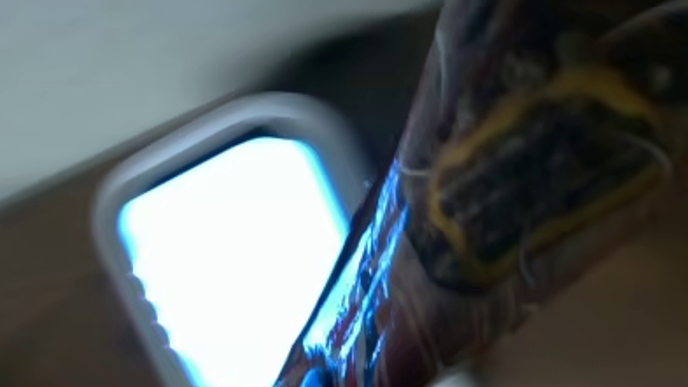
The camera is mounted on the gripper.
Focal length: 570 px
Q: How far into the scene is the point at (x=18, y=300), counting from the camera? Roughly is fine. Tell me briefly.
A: Looks like 31 centimetres.
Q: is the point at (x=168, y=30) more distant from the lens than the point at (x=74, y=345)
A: no
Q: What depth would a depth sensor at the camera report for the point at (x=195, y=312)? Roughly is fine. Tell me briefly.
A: Looks like 18 centimetres.
